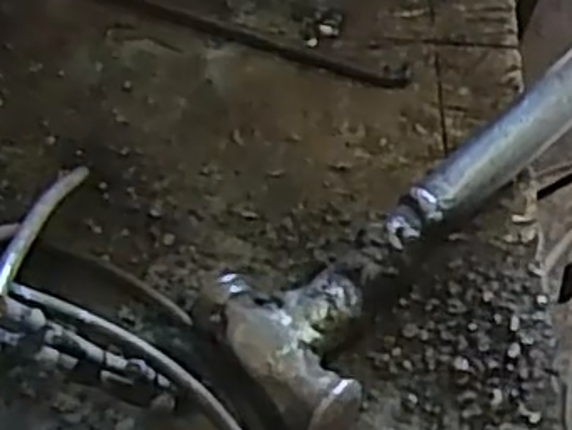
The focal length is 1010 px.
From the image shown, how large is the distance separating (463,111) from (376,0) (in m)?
0.06

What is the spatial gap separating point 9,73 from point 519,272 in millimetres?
205

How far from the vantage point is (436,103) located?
1.242 ft

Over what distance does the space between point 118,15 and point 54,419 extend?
6.09 inches

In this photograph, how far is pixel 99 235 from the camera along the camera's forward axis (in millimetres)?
364

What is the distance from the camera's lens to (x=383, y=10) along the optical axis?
394 millimetres

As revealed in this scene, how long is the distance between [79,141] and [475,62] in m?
0.15

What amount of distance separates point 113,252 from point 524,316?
5.70 inches

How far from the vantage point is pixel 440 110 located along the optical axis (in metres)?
0.38

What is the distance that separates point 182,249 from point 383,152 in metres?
0.08

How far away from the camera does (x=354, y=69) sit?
15.07 inches

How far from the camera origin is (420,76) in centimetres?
38.1

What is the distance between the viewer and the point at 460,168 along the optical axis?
34.4cm

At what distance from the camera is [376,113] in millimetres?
378

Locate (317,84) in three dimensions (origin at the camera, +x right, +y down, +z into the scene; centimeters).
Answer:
(1.2, -5.0, 38.3)

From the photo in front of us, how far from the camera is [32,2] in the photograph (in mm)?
395

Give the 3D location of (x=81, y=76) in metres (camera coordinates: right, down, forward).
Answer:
(-0.079, -0.053, 0.387)

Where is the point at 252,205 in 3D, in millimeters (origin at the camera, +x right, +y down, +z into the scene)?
(-12, -3, 367)

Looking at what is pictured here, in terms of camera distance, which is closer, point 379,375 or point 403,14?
point 379,375

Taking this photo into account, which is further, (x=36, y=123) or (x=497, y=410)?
(x=36, y=123)
